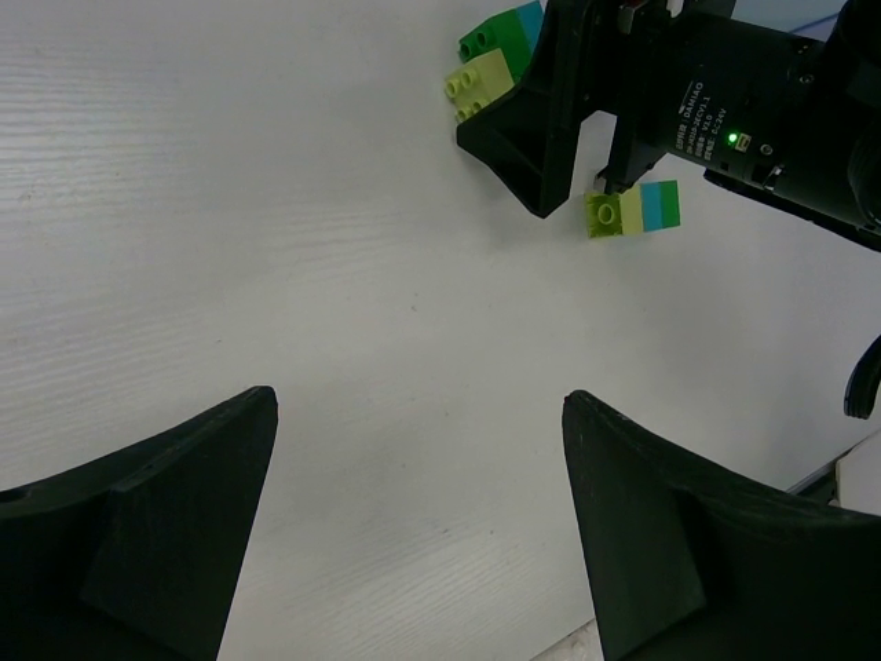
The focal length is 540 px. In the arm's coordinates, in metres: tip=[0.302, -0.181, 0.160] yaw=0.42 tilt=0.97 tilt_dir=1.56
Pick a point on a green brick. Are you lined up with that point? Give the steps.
Green brick: pixel (503, 33)
Going straight down, the gripper lands at: (277, 363)
Gap right in the picture ≈ 0.109 m
Gap up in the picture ≈ 0.176 m
Picture right, in the arm's axes = (cos(yaw), sin(yaw)) = (cos(0.42), sin(0.42)) = (0.913, 0.408)
Picture up, in the arm's axes = (-sin(yaw), cos(yaw)) = (-0.408, 0.913)
Move = gap right · picture right + gap up · picture up = 0.109 · (0.913, 0.408) + 0.176 · (-0.408, 0.913) = (0.028, 0.205) m
New position = tip + move = (0.302, -0.181) + (0.028, 0.205) = (0.330, 0.024) m
Distance to move = √(0.028² + 0.205²) = 0.207 m
Lined up (within 0.02 m)? 0.207 ≥ 0.02, so no
